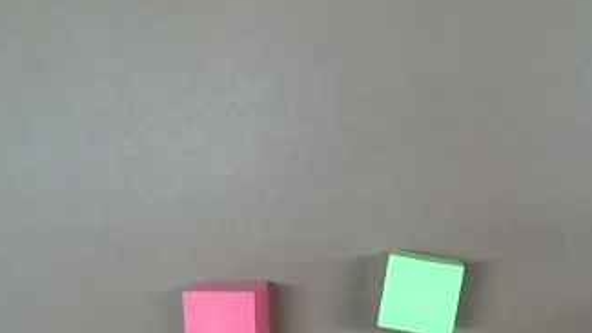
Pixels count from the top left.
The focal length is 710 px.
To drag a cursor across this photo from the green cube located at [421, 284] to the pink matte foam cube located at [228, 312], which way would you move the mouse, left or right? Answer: left
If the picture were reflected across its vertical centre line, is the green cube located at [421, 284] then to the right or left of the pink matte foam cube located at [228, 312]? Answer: left
